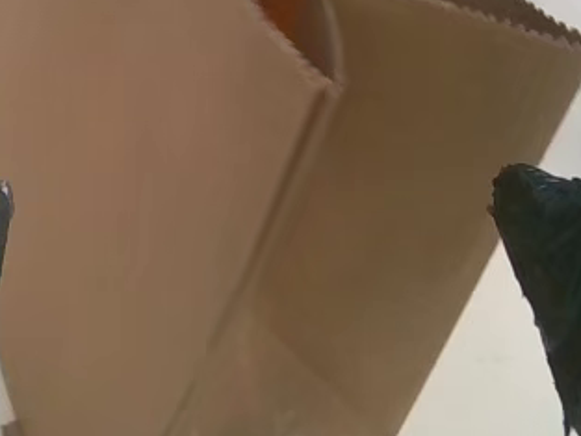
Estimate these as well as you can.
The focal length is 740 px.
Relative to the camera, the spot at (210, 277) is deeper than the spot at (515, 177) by 2.4 centimeters.
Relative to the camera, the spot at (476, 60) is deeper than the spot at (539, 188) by 3.3 centimeters.
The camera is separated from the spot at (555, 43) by 13.9 centimeters.
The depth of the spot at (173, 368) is 13.8 centimeters.
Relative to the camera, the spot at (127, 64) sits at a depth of 15.2 centimeters.
